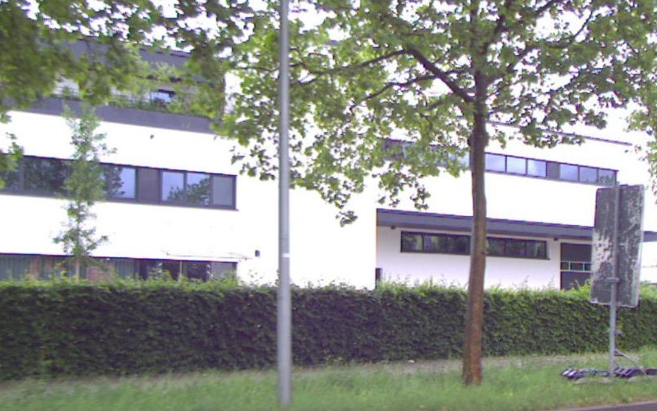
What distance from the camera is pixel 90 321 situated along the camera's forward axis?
1432cm

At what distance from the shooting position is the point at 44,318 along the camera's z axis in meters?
14.1

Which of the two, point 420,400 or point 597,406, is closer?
point 420,400

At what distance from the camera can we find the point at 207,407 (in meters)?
9.68

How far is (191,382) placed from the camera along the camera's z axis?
11.5 metres

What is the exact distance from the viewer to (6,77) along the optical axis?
12.1m

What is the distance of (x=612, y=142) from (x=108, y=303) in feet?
116

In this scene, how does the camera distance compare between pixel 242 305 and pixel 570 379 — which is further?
pixel 242 305

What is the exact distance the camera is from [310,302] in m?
16.7

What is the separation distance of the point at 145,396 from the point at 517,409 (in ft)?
16.6

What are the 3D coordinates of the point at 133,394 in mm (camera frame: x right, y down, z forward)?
(-2495, 2320, 10201)

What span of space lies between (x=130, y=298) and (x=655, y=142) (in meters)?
13.2

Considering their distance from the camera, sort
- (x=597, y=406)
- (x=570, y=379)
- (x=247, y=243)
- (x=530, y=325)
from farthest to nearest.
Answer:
1. (x=247, y=243)
2. (x=530, y=325)
3. (x=570, y=379)
4. (x=597, y=406)

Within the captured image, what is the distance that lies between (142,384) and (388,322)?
25.1 feet

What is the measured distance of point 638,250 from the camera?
45.0 ft

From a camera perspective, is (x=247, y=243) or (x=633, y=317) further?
(x=247, y=243)

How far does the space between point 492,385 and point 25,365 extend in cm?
780

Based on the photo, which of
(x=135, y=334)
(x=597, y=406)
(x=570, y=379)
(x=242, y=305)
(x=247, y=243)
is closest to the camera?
(x=597, y=406)

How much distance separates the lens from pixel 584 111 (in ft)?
41.9

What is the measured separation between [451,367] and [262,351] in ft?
13.9

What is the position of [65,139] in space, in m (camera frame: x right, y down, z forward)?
(-9.39, -2.22, 29.25)

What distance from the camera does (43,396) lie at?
31.8 feet

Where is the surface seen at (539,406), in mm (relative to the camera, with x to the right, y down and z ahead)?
(3019, 2764, 11364)
